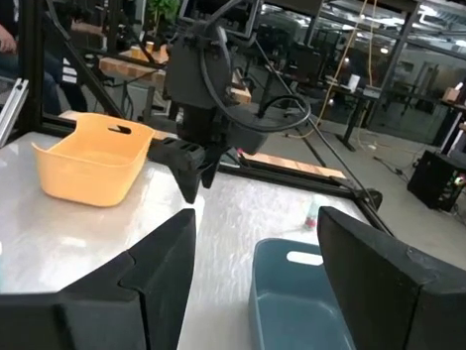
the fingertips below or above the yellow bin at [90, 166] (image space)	below
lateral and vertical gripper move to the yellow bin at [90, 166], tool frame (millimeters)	204 left, then 92 down
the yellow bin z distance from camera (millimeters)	438
